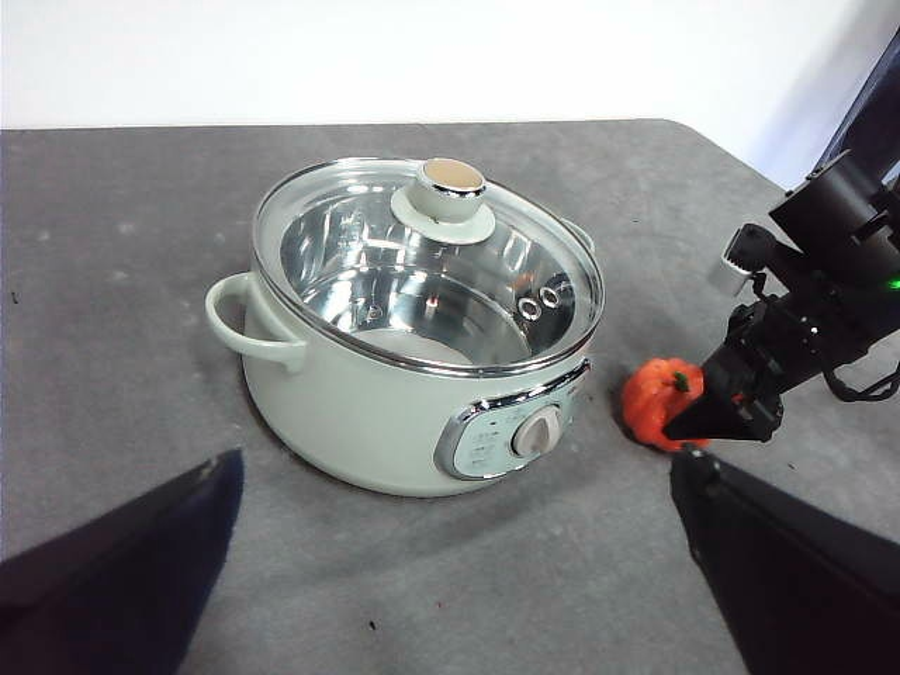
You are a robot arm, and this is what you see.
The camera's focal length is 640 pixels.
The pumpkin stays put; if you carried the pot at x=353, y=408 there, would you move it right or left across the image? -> Right.
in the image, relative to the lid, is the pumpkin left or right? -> Right.
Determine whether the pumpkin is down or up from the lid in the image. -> Down.
